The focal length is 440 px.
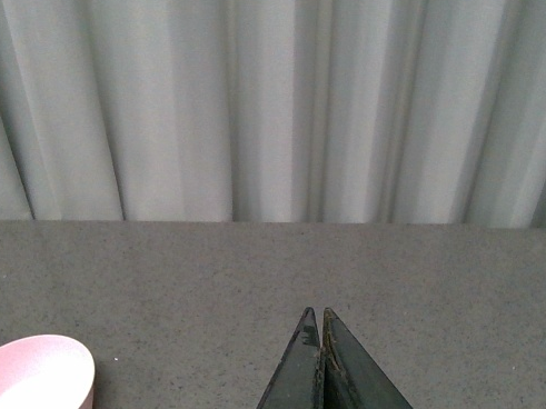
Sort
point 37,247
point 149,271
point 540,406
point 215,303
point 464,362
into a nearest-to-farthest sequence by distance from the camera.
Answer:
point 540,406 → point 464,362 → point 215,303 → point 149,271 → point 37,247

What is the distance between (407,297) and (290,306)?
148 mm

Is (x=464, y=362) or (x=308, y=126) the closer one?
(x=464, y=362)

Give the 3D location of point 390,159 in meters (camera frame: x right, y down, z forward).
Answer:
(0.186, -0.071, 0.702)

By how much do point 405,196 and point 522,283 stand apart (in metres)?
0.226

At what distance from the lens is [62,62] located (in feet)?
1.888

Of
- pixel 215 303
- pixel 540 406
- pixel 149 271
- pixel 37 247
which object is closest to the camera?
pixel 540 406

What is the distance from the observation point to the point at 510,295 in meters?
0.557

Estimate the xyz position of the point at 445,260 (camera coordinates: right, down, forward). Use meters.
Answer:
(0.244, 0.080, 0.625)

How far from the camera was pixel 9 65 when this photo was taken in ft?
1.955

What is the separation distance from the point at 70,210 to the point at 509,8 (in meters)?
0.688

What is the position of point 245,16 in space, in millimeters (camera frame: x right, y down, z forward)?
(-36, -246, 586)

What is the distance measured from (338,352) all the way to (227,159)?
60.8 cm

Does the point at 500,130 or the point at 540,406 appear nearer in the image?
the point at 540,406

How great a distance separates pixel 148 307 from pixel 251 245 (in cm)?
18.3

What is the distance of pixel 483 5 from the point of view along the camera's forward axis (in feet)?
1.868

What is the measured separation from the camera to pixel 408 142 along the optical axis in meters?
0.694

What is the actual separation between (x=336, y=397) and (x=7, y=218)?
0.768m

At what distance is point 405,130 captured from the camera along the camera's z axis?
0.687 metres

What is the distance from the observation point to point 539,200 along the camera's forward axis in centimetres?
72.2

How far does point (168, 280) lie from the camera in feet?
1.893

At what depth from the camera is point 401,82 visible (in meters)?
0.643

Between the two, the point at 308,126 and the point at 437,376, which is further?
the point at 308,126
